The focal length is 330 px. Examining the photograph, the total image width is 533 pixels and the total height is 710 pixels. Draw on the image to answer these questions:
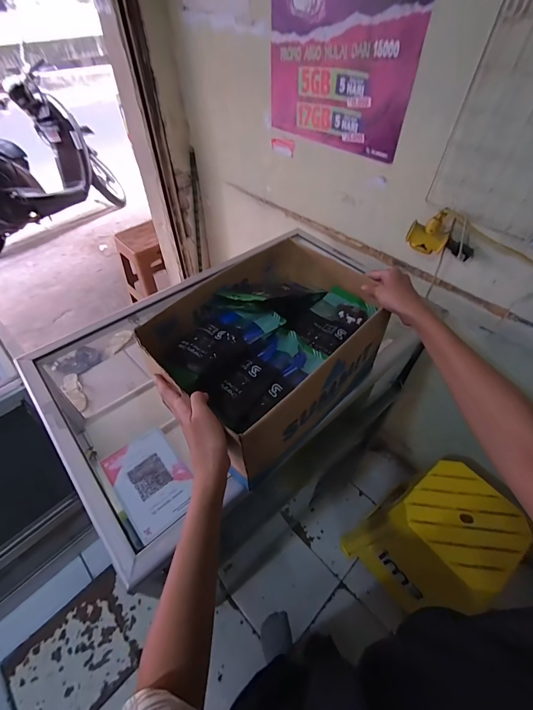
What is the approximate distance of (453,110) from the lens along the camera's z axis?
23.48 inches

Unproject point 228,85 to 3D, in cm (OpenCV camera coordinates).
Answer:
(-11.0, -78.1, 94.2)

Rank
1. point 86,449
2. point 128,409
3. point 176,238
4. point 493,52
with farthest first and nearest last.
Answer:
point 176,238
point 128,409
point 86,449
point 493,52

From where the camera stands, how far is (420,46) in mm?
586

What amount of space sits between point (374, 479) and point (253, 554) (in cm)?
55.6

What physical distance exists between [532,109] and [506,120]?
34 mm

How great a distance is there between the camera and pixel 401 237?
82.2cm

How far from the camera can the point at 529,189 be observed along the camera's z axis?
58.5cm

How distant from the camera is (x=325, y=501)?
1254mm

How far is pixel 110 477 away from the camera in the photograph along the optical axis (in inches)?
19.78

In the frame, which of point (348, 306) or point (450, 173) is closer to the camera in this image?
point (348, 306)

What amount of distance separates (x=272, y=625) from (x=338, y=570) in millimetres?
269

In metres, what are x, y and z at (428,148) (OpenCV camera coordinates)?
(0.330, -0.420, 0.662)

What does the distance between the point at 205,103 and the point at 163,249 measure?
2.224 ft

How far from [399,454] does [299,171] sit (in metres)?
1.16

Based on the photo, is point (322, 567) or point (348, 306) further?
point (322, 567)

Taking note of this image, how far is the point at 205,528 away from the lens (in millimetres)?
324

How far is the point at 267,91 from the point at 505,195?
2.129ft

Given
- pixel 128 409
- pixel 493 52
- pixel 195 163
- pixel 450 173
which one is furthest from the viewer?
pixel 195 163

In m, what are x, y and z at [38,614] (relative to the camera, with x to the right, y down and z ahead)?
(-0.710, 0.808, 1.015)

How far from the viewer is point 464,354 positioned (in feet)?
1.25

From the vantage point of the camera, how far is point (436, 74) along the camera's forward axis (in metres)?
0.59

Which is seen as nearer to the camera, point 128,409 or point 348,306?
point 348,306
